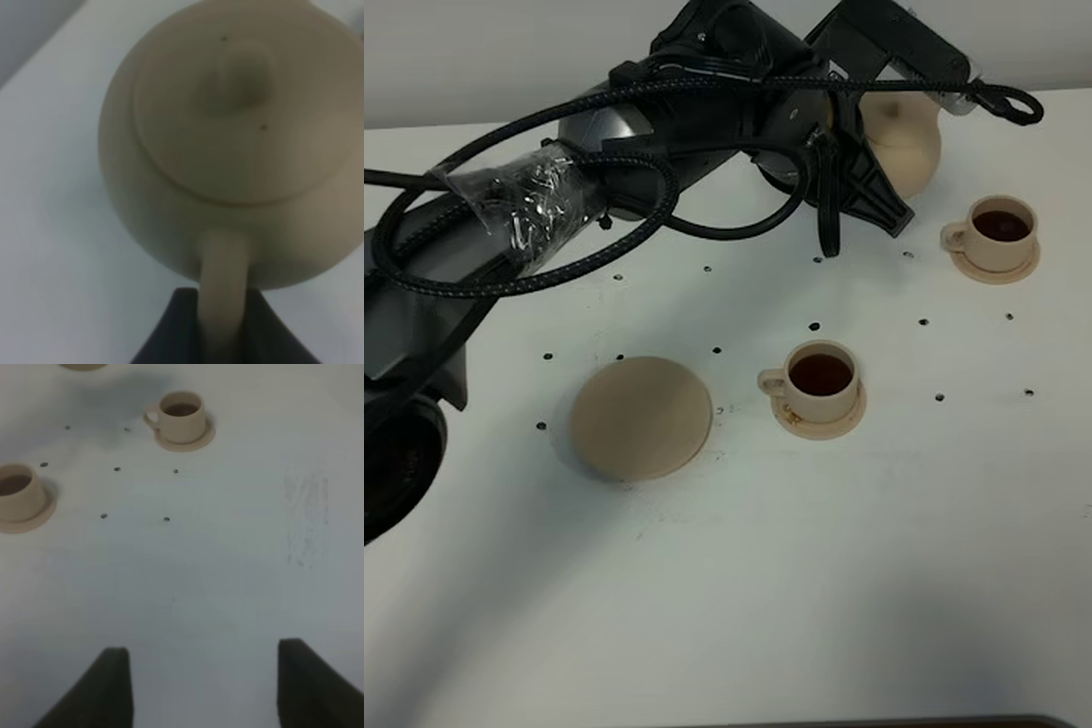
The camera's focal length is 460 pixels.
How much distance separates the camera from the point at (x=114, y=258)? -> Approximately 22.9 cm
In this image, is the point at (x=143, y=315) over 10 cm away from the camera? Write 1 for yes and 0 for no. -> 1
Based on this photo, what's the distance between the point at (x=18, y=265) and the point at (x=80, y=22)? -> Approximately 14.1 cm
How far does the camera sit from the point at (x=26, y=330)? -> Approximately 23.1 cm
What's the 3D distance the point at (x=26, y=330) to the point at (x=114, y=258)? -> Approximately 5.5 cm
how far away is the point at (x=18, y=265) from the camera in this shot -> Approximately 24.1 cm
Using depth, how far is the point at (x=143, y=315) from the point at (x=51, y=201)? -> Approximately 7.7 cm
